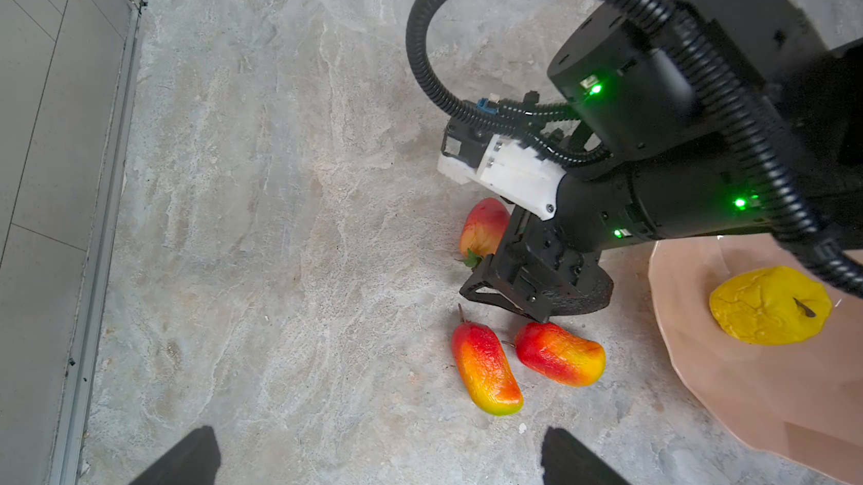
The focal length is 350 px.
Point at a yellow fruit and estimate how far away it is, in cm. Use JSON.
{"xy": [756, 311], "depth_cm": 32.6}
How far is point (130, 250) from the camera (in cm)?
38.0
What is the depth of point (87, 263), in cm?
38.3
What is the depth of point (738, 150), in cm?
13.0
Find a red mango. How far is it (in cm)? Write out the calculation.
Pixel: (561, 355)
Opposite edges: (549, 377), (569, 332)
Size in pixels = sqrt((569 - 549)^2 + (377 - 332)^2) = 49 px
Actual size ≈ 4.3 cm
Distance = focal length * actual size / size in pixels = 350 * 4.3 / 49 = 30.7 cm
